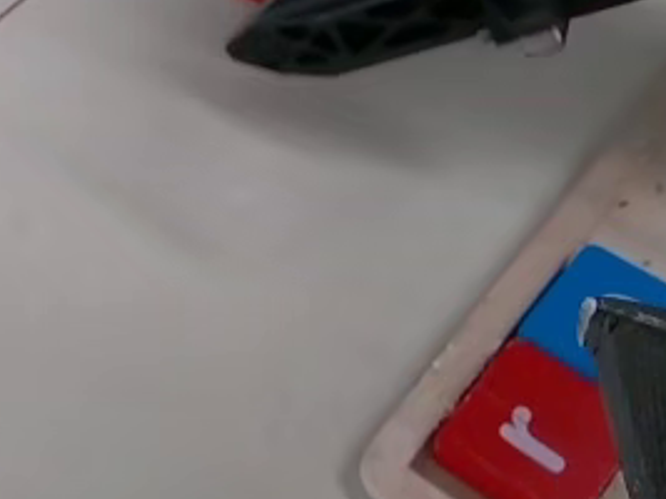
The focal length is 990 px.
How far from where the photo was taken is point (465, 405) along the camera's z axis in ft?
0.667

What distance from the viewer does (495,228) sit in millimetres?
234

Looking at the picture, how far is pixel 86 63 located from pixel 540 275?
0.430 ft

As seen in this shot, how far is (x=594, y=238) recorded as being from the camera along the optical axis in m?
0.234

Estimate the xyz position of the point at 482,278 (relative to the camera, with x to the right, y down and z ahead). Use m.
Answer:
(0.032, 0.006, 0.227)

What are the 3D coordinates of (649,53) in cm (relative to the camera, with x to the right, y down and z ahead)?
(8.0, -5.1, 27.1)

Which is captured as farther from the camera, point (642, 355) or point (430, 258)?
point (430, 258)

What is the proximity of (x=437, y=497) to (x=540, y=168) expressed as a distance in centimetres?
8.8

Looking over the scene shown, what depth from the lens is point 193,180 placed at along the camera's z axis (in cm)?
24.0

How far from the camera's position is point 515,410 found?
8.06 inches

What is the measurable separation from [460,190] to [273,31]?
2.36 inches

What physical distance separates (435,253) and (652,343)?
5.30 inches

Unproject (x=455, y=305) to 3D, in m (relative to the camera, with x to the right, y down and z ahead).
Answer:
(0.026, 0.012, 0.222)

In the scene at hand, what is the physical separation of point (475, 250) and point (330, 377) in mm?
46

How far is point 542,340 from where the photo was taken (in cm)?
21.5

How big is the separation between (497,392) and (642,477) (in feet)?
0.361

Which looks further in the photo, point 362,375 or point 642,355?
point 362,375

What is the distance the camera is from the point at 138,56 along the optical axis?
26.6 cm

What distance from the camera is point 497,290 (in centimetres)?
22.2

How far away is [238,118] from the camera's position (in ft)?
0.827
